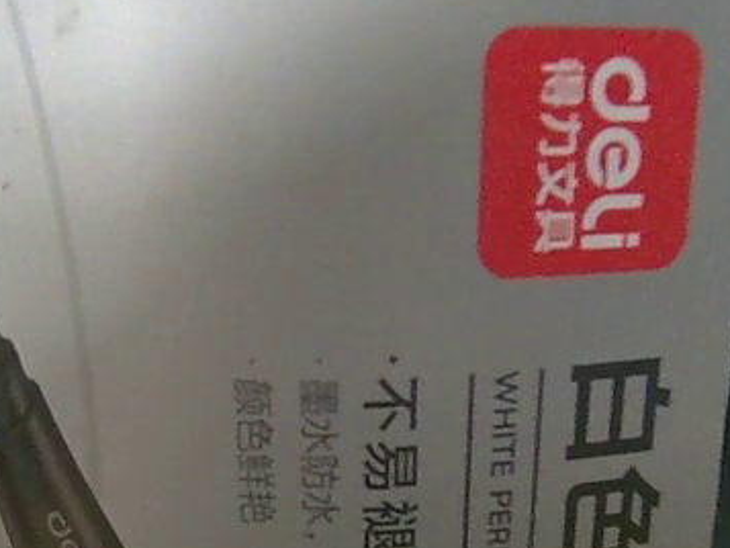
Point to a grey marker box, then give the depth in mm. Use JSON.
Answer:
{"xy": [354, 391], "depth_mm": 58}

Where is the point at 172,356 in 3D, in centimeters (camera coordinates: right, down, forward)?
(-1.4, 0.6, 5.8)

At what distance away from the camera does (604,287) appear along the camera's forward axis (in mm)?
59

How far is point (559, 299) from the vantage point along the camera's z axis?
59mm

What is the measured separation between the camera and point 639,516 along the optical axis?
0.204ft

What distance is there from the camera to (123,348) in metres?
0.059

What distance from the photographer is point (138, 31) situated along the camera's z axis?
56mm

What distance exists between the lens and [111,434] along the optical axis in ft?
0.197

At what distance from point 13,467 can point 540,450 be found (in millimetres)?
42

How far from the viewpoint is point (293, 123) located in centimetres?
5.6

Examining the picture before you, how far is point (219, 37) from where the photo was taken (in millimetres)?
56

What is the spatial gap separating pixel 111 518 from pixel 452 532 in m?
0.027

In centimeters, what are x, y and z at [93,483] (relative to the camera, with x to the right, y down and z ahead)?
(-2.2, 1.7, 6.1)
